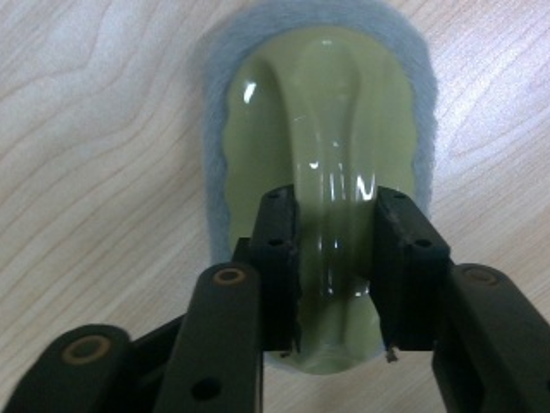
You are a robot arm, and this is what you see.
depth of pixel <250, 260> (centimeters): 8
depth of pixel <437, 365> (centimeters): 7
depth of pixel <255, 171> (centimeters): 11
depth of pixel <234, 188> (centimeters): 12
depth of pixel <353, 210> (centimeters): 9
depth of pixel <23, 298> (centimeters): 17
